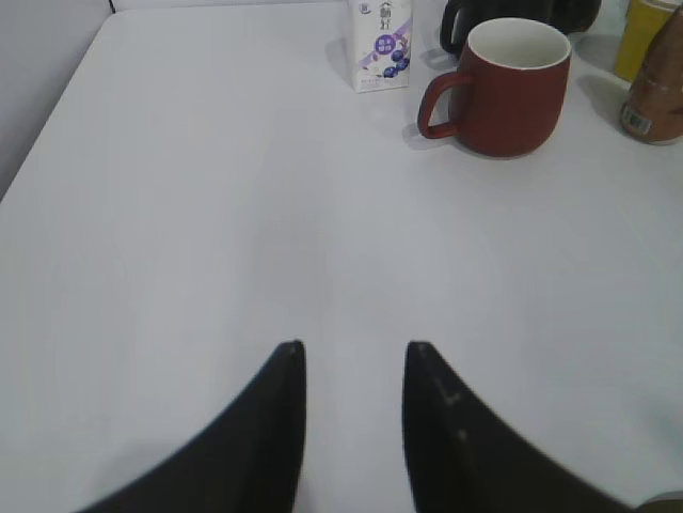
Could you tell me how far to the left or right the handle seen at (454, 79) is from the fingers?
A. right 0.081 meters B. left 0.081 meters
A. right 0.081 meters

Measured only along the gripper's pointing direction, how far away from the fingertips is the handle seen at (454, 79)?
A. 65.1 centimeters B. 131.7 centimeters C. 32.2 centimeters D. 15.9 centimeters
C. 32.2 centimeters

